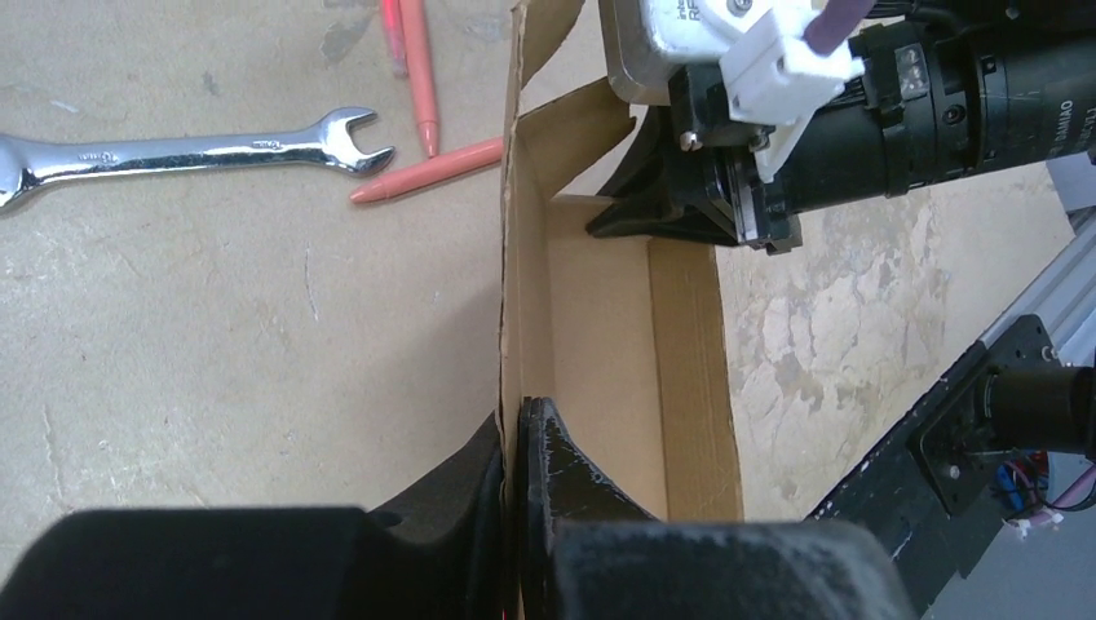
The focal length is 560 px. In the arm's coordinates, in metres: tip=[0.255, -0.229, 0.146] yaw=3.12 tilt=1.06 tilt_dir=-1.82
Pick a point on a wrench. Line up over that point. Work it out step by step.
Wrench: pixel (39, 164)
Where the gripper would land: (431, 407)
Error right in the image ~ -0.159 m
Error up in the image ~ 0.092 m
Image right, in the arm's axes = (cos(yaw), sin(yaw)) = (cos(3.12), sin(3.12)) = (-1.000, 0.022)
Image up, in the arm's axes = (-sin(yaw), cos(yaw)) = (-0.022, -1.000)
Move = error right * image right + error up * image up = -0.159 * (-1.000, 0.022) + 0.092 * (-0.022, -1.000) = (0.157, -0.095) m
New position = tip + move = (0.255, -0.229) + (0.157, -0.095) = (0.412, -0.324) m
Distance to move = sqrt(0.157**2 + (-0.095)**2) = 0.184 m
Already lined up (within 0.02 m)? 0.184 >= 0.02, so no
